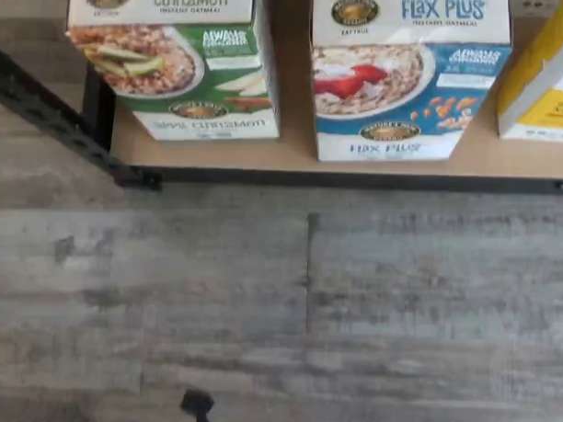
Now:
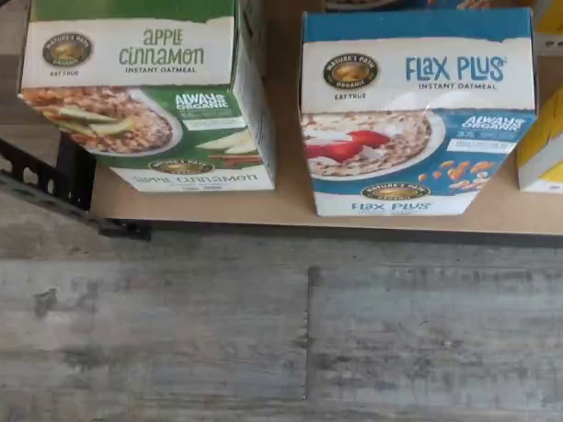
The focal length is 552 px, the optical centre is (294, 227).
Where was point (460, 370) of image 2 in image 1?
[445, 305]
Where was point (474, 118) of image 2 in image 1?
[459, 51]
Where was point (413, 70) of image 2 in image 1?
[408, 9]
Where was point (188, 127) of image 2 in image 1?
[209, 66]
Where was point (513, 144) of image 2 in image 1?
[492, 79]
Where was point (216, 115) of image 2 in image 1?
[236, 53]
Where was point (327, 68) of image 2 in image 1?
[334, 7]
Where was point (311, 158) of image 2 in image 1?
[318, 94]
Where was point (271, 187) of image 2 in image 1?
[277, 135]
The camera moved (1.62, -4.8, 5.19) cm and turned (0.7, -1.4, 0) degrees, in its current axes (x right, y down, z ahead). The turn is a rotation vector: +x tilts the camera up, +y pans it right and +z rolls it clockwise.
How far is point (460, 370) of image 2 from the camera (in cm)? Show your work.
In image 1: (445, 305)
Lens distortion: small
Corrected for the turn = (445, 305) rotated by (-0.7, 1.4, 0) degrees = (460, 312)
Disparity in y = 312 - 370 = -58 px
Pixels from centre = 312 - 227 = 85 px
Depth = (focal length · move down - pixels from centre · move ahead) / disparity = (552 · (-4.8) - 85 · 5.19) / (-58) = (-2649.6 - 441.15) / (-58) = -3090.75 / (-58) = 53.3 cm
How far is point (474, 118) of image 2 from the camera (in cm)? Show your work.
In image 1: (459, 51)
Lens distortion: small
Corrected for the turn = (459, 51) rotated by (-0.7, 1.4, 0) degrees = (473, 57)
Disparity in y = 57 - 118 = -61 px
Pixels from centre = 57 - 227 = -170 px
Depth = (focal length · move down - pixels from centre · move ahead) / disparity = (552 · (-4.8) - (-170) · 5.19) / (-61) = (-2649.6 - (-882.3)) / (-61) = -1767.3 / (-61) = 29.0 cm
